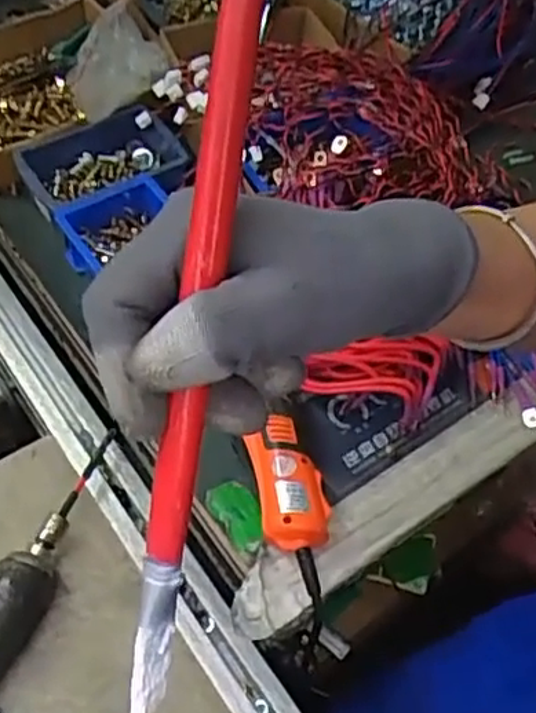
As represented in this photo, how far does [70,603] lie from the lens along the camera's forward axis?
57.3cm

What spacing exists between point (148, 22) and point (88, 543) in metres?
0.569

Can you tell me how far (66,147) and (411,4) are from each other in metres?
0.422

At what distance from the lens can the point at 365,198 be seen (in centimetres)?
70.8

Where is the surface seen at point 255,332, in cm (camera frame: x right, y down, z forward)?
(-0.4, -0.7, 23.5)

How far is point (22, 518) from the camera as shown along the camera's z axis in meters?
0.606

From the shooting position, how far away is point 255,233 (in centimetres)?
25.4

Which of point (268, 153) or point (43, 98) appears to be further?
point (43, 98)

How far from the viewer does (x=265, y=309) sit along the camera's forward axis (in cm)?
23.6

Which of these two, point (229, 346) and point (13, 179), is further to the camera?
point (13, 179)

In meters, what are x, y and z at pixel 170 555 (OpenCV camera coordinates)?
(-0.034, 0.068, 0.272)

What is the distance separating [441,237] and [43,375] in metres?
0.467

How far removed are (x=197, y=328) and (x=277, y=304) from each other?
2.7 cm

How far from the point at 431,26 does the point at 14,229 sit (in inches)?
19.67

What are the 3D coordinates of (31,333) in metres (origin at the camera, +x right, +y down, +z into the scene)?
(-0.212, -0.020, 0.702)

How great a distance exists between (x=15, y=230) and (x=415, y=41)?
0.473 meters

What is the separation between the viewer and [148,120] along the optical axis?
30.18 inches

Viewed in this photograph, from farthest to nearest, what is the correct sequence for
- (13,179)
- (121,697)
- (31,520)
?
(13,179) → (31,520) → (121,697)

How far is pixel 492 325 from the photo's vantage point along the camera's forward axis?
35.5 centimetres

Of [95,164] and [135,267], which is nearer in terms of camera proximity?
[135,267]

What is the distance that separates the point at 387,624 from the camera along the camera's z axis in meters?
0.956

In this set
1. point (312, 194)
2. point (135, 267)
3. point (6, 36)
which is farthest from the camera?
point (6, 36)

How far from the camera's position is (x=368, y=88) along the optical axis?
0.751 metres
